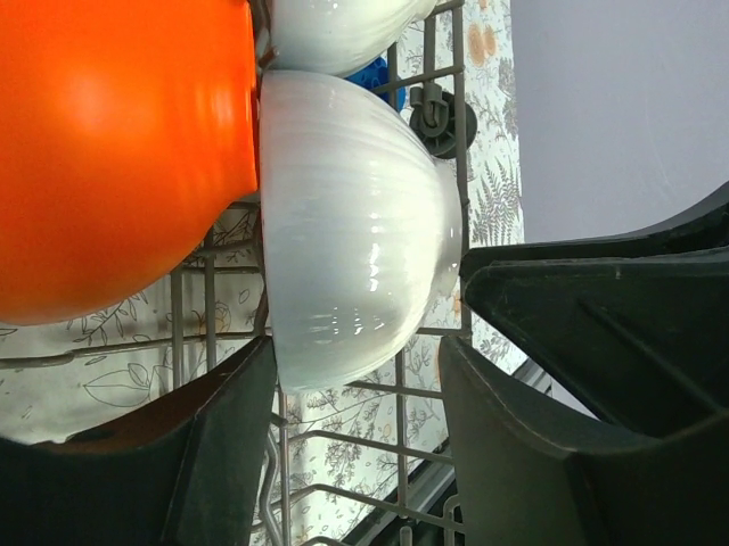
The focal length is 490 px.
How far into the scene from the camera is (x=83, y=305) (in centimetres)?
10.9

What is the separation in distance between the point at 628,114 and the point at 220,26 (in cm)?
58.4

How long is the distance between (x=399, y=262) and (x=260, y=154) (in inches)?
1.99

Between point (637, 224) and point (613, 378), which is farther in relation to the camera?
point (637, 224)

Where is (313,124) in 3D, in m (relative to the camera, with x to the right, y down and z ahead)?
(-0.015, -0.043, 0.141)

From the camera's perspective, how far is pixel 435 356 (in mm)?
396

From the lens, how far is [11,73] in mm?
79

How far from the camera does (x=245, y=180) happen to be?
0.391ft

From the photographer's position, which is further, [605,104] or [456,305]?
[605,104]

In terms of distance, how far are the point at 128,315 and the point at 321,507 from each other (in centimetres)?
16.5

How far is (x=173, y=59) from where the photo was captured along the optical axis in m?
0.10

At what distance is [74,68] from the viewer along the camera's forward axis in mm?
85

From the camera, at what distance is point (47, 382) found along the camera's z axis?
6.44 inches

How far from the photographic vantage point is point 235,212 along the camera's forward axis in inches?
8.92

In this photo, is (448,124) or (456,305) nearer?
(448,124)

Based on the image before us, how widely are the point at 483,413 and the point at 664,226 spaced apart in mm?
142

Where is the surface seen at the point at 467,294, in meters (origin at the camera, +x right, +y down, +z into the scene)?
(0.033, 0.007, 0.158)

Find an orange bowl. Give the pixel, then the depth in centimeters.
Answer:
(51, 137), 8.4 centimeters
